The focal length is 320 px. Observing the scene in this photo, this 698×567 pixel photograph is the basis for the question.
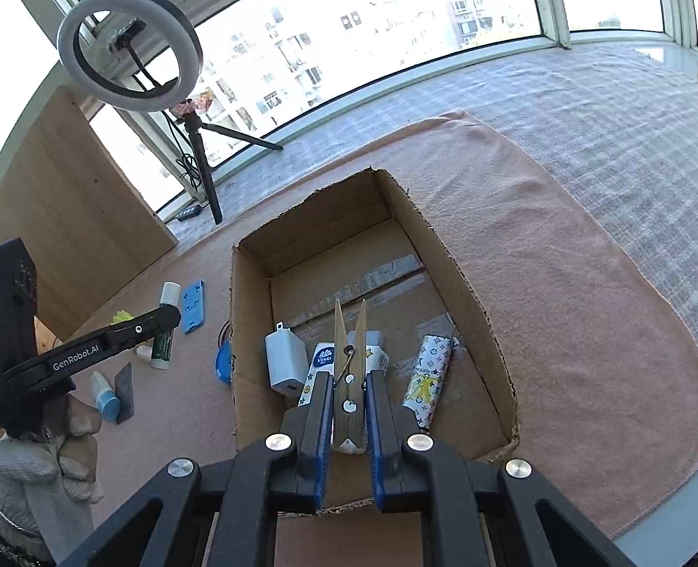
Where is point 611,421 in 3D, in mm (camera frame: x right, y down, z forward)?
(178, 90, 146)

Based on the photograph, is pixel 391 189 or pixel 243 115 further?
pixel 243 115

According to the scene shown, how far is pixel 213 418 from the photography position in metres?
0.28

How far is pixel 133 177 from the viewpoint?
563 millimetres

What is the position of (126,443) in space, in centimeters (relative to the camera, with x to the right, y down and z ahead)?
(-30.2, 21.2, 31.3)

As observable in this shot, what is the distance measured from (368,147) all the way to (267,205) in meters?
0.17

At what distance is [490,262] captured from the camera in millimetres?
256

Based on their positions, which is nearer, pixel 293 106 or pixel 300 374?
pixel 300 374

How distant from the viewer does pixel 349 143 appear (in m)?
0.48

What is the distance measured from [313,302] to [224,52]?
0.53 meters

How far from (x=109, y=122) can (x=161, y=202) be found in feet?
0.78

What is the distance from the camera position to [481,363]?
196 millimetres

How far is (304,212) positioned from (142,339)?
0.19m

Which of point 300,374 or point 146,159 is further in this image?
point 146,159

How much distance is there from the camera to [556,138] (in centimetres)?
31.1

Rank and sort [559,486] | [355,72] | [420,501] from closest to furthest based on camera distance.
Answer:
[420,501] < [559,486] < [355,72]

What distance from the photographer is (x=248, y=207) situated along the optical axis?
490 millimetres

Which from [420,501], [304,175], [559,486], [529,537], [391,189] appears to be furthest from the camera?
[304,175]

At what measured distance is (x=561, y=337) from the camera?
196 mm

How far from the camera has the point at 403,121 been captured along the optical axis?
1.509ft

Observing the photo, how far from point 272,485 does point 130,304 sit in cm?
59.5

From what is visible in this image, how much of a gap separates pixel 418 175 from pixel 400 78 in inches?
13.28

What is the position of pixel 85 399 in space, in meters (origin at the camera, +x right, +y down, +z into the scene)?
(-0.495, 0.209, 0.417)
